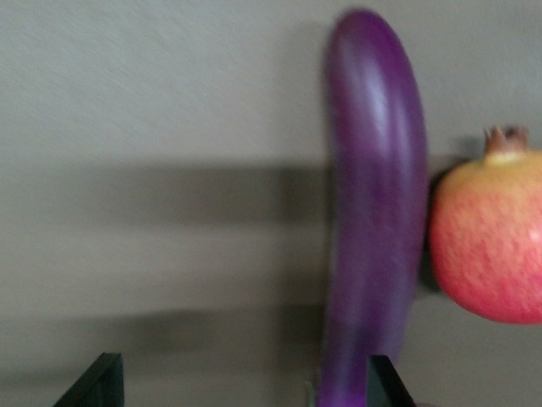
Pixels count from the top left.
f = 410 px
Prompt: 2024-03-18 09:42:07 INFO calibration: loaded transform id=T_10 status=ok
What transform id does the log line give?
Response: T_10

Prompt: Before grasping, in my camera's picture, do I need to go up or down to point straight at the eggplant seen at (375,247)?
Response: up

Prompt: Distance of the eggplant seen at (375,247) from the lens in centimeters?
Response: 16.6

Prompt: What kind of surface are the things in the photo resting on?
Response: A plain, pale greyish surface

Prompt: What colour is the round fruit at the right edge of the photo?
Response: Red with some yellow

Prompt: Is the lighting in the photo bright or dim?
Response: Fairly dim, with soft shadows

